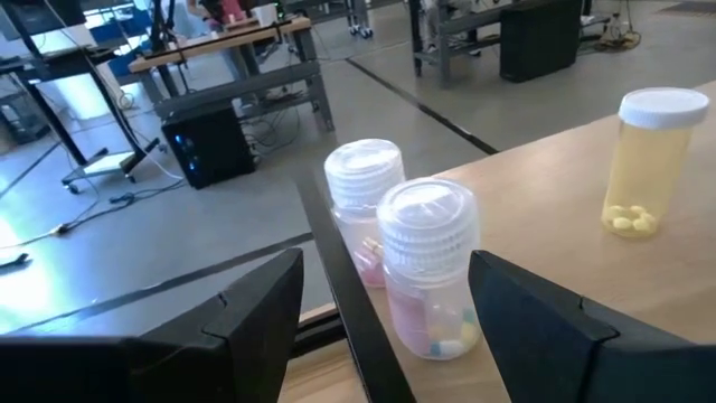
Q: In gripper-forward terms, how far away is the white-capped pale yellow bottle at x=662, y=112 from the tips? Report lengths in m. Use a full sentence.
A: Along where the gripper points, the separation between its tips and the white-capped pale yellow bottle at x=662, y=112 is 0.042 m.
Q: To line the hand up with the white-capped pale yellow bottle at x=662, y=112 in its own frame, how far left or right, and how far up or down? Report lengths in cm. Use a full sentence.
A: Aligning the claw with the white-capped pale yellow bottle at x=662, y=112 in the tool frame takes 10.3 cm right and 4.2 cm up.
